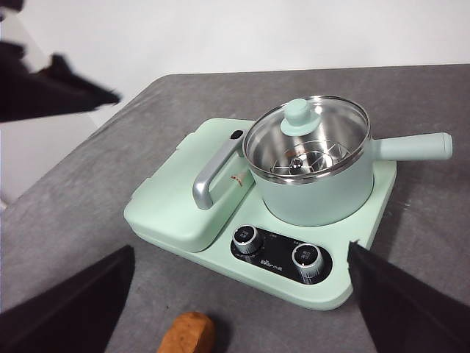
left/right distance from the fingertips to the lid at (309, 139)
Answer in inches. No need to be exact. right 3
Would the gripper still be short of the lid at (309, 139) after advancing 19 inches in the direction it points? nope
